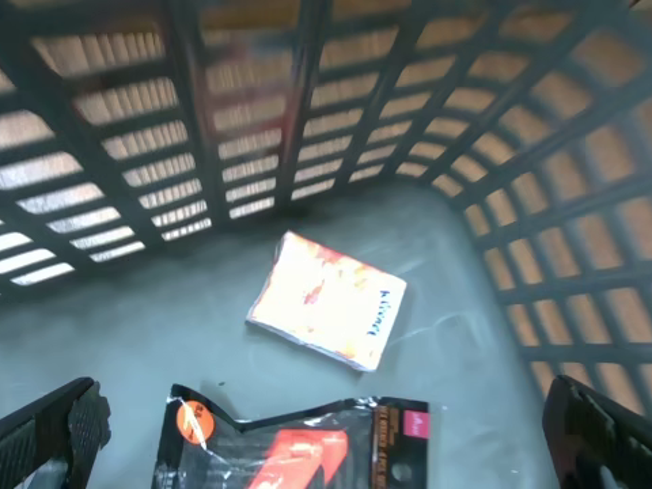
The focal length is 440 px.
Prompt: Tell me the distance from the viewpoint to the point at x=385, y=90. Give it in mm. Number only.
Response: 174

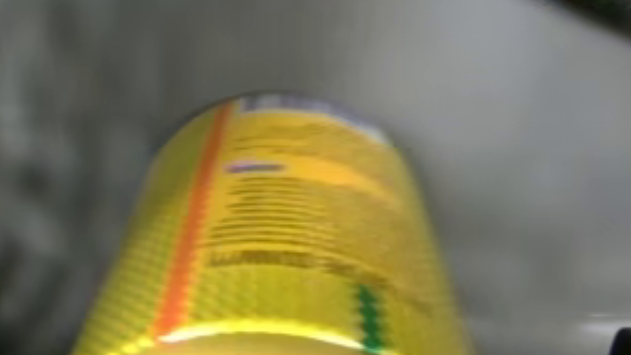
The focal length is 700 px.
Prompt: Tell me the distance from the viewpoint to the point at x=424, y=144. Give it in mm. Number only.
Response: 142

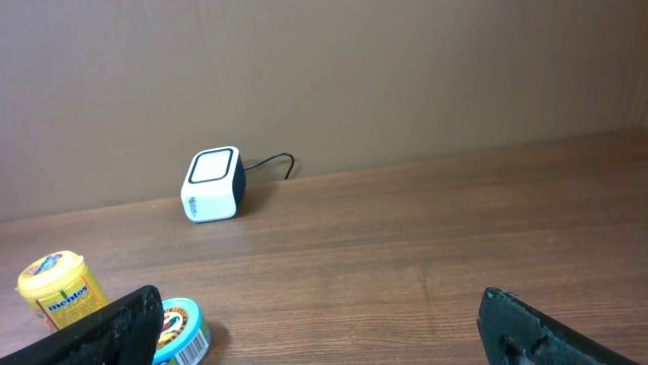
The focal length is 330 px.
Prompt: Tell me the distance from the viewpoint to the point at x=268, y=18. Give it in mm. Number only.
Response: 538

